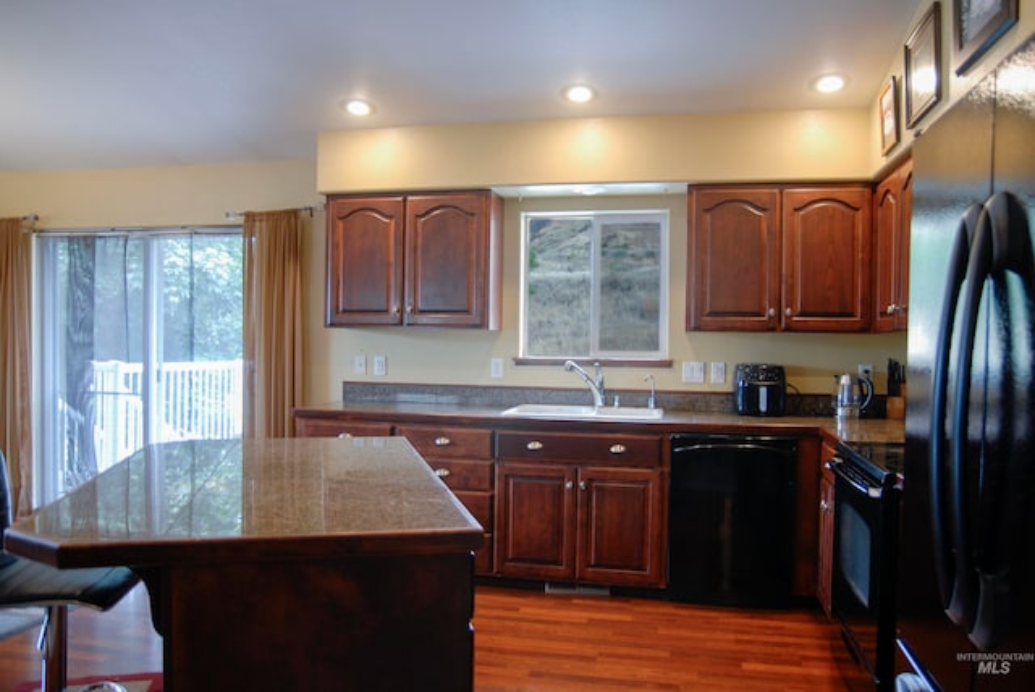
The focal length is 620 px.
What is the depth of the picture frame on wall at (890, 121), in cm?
263.1
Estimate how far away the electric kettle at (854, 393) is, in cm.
303.5
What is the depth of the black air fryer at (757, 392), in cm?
311.9
